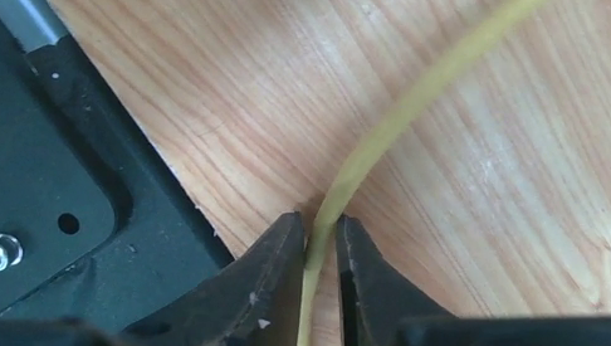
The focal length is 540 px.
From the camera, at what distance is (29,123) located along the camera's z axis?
0.487 ft

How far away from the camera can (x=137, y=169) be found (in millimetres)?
155

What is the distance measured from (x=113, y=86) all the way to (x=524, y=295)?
128 mm

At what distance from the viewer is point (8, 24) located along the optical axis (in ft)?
0.488

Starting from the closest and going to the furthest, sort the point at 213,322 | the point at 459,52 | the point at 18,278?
the point at 213,322
the point at 459,52
the point at 18,278

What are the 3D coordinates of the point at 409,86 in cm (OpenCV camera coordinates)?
(2.7, -2.2, 13.8)

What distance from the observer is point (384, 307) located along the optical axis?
0.267 feet

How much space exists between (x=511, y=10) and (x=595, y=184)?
5.1 centimetres

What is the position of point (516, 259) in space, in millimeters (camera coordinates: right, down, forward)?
(59, 24, 146)

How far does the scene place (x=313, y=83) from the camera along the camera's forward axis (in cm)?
14.1

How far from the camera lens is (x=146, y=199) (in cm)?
15.7

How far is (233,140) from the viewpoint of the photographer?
0.489ft

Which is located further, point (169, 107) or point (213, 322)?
point (169, 107)

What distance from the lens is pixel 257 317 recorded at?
0.080 m

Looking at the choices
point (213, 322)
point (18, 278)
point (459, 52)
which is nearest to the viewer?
point (213, 322)

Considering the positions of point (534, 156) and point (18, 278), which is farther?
point (18, 278)

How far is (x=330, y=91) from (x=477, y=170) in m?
0.044

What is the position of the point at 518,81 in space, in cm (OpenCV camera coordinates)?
(5.4, -2.3, 13.3)

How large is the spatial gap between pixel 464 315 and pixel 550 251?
0.032 metres

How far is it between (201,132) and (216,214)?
2.4cm

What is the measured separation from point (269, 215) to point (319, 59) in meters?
0.046

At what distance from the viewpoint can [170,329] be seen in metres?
0.075

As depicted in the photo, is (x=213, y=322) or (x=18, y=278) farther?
(x=18, y=278)
